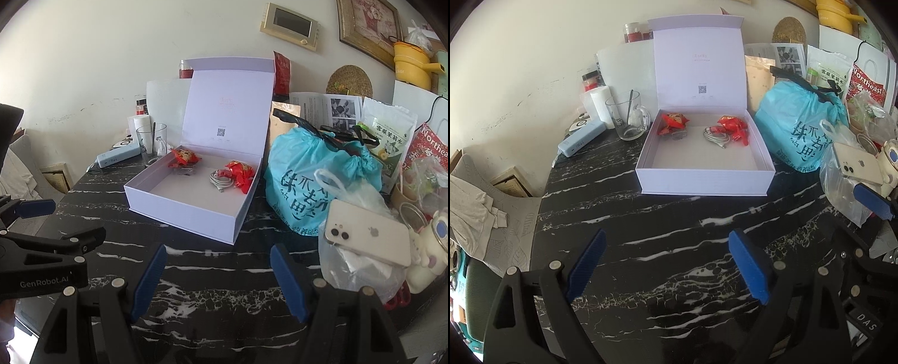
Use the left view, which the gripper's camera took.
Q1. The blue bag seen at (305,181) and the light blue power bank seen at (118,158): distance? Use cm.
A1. ~54.4 cm

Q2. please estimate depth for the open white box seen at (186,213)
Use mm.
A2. About 281 mm.

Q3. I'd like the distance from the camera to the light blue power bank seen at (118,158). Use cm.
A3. It's roughly 52.5 cm from the lens.

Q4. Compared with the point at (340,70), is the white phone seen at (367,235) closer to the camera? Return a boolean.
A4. true

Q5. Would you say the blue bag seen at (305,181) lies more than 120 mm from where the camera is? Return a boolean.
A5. true

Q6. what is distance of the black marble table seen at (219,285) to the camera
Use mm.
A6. About 220 mm.

